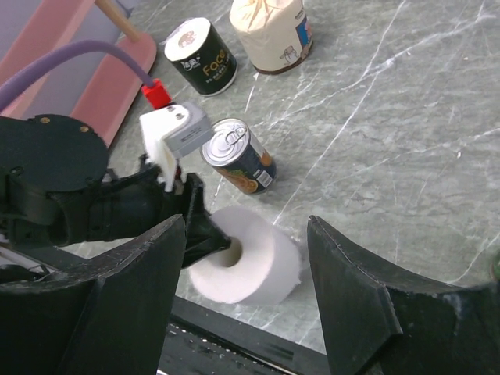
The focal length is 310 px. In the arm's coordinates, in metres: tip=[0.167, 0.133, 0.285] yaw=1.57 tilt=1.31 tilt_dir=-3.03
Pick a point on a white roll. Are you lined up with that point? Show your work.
White roll: pixel (255, 273)
Going straight down, the gripper lands at: (345, 283)
Error right in the picture ~ -0.077 m
Error up in the picture ~ 0.005 m
Picture right, in the arm's axes = (cos(yaw), sin(yaw)) = (cos(1.57), sin(1.57)) = (0.001, 1.000)
Picture up, in the arm's axes = (-sin(yaw), cos(yaw)) = (-1.000, 0.001)
Move = error right * picture right + error up * picture up = -0.077 * (0.001, 1.000) + 0.005 * (-1.000, 0.001) = (-0.005, -0.077) m
Target = tip + move = (0.167, 0.133) + (-0.005, -0.077) = (0.162, 0.056) m
Length of the move = sqrt((-0.005)**2 + (-0.077)**2) = 0.077 m
Lined up (within 0.02 m)? 0.077 >= 0.02, so no
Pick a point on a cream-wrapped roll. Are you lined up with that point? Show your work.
Cream-wrapped roll: pixel (273, 29)
Going straight down, the gripper lands at: (345, 283)
Error right in the picture ~ -0.051 m
Error up in the picture ~ 0.372 m
Picture right, in the arm's axes = (cos(yaw), sin(yaw)) = (cos(1.57), sin(1.57)) = (0.001, 1.000)
Picture up, in the arm's axes = (-sin(yaw), cos(yaw)) = (-1.000, 0.001)
Move = error right * picture right + error up * picture up = -0.051 * (0.001, 1.000) + 0.372 * (-1.000, 0.001) = (-0.372, -0.051) m
Target = tip + move = (0.167, 0.133) + (-0.372, -0.051) = (-0.205, 0.082) m
Length of the move = sqrt((-0.372)**2 + (-0.051)**2) = 0.375 m
Lined up (within 0.02 m)? 0.375 >= 0.02, so no
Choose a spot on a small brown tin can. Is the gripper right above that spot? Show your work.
Small brown tin can: pixel (235, 152)
Going straight down, the gripper lands at: (345, 283)
Error right in the picture ~ -0.103 m
Error up in the picture ~ 0.156 m
Picture right, in the arm's axes = (cos(yaw), sin(yaw)) = (cos(1.57), sin(1.57)) = (0.001, 1.000)
Picture up, in the arm's axes = (-sin(yaw), cos(yaw)) = (-1.000, 0.001)
Move = error right * picture right + error up * picture up = -0.103 * (0.001, 1.000) + 0.156 * (-1.000, 0.001) = (-0.156, -0.103) m
Target = tip + move = (0.167, 0.133) + (-0.156, -0.103) = (0.011, 0.030) m
Length of the move = sqrt((-0.156)**2 + (-0.103)**2) = 0.187 m
Lined up (within 0.02 m)? 0.187 >= 0.02, so no
